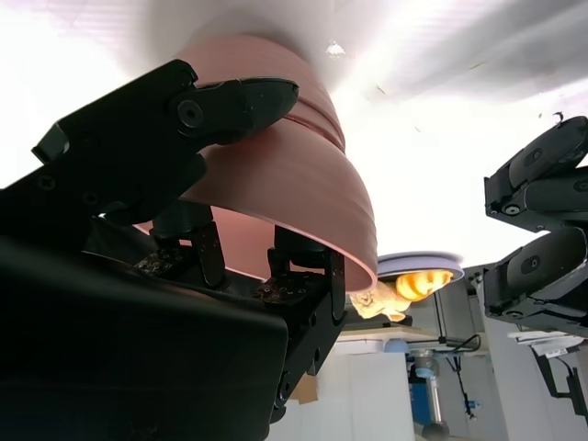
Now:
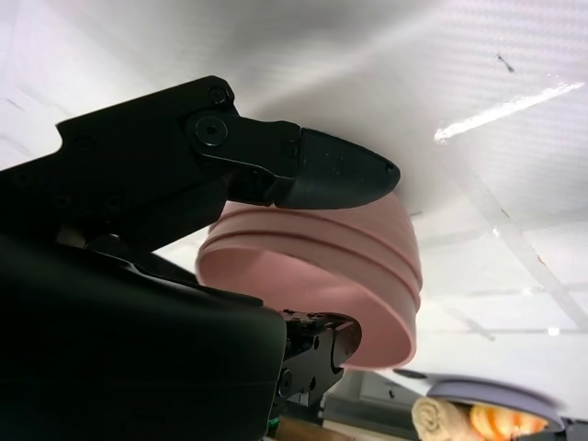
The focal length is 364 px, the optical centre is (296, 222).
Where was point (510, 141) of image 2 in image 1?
[367, 18]
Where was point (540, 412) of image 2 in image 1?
[446, 266]
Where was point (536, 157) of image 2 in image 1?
[391, 31]
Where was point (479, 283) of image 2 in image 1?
[376, 163]
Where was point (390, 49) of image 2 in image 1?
out of view
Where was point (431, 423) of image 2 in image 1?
[366, 299]
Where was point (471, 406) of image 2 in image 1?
[396, 278]
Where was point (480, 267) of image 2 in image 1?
[373, 148]
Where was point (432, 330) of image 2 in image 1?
hidden
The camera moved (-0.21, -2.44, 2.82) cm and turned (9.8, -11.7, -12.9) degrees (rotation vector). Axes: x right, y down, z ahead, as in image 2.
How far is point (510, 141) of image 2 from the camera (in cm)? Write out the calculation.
Same point in image 1: (367, 18)
Lens distortion: small
Corrected for the turn = (367, 18) rotated by (-9.8, 11.7, 12.9) degrees = (478, 110)
Disparity in x = 478 - 510 = -32 px
Pixels from centre = 478 - 296 = 182 px
Depth = (focal length * move right - pixels from centre * move ahead) / disparity = (364 * (-0.21) - 182 * 2.82) / (-32) = (-76.44 - 513.24) / (-32) = -589.68 / (-32) = 18.4 cm
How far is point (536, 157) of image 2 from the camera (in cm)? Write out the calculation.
Same point in image 1: (391, 31)
Lens distortion: small
Corrected for the turn = (391, 31) rotated by (-9.8, 11.7, 12.9) degrees = (501, 126)
Disparity in x = 501 - 536 = -35 px
Pixels from centre = 501 - 296 = 205 px
Depth = (focal length * move right - pixels from centre * move ahead) / disparity = (364 * (-0.21) - 205 * 2.82) / (-35) = (-76.44 - 578.1) / (-35) = -654.54 / (-35) = 18.7 cm
